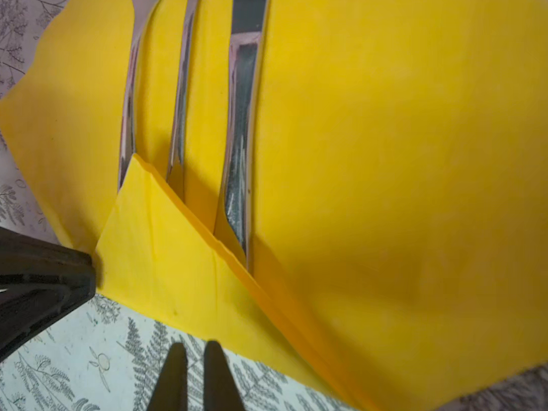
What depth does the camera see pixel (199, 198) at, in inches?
5.1
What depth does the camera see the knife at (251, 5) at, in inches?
4.4
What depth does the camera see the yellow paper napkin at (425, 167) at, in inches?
4.0
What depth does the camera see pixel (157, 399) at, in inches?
2.9
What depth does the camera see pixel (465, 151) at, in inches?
3.8
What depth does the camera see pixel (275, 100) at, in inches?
4.5
